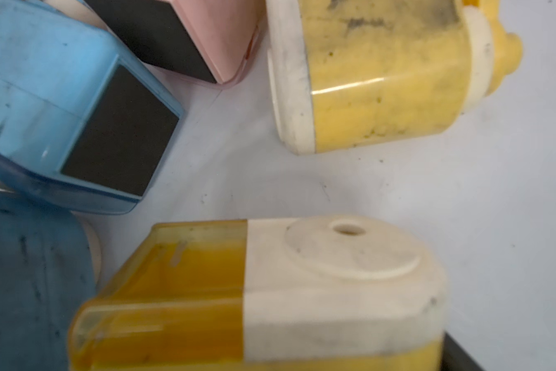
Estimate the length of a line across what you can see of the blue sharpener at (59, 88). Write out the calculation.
Real size ≈ 5.4 cm
Edges: (14, 189), (88, 25)
Size in the image = √((88 - 14)² + (189 - 25)²) = 180 px
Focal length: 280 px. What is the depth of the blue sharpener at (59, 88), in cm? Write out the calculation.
Depth = focal length · real size / size in the image = 280 · 5.4 / 180 = 8.4 cm
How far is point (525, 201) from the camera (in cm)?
10.6
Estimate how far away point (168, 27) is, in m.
0.10
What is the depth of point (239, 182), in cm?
12.0
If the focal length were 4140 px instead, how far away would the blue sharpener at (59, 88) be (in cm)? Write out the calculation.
Depth = focal length · real size / size in the image = 4140 · 5.4 / 180 = 124.2 cm
